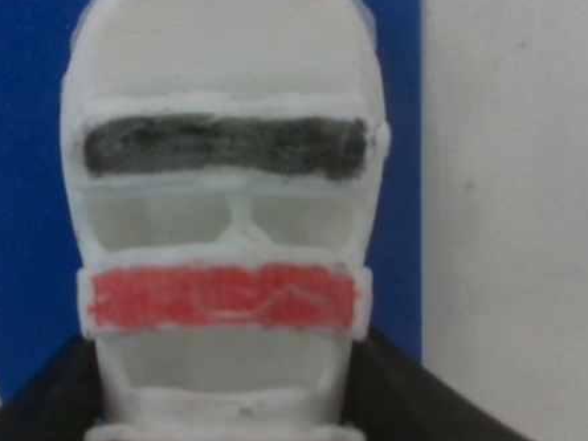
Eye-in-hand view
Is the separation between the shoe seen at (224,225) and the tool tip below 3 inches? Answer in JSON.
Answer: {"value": true}
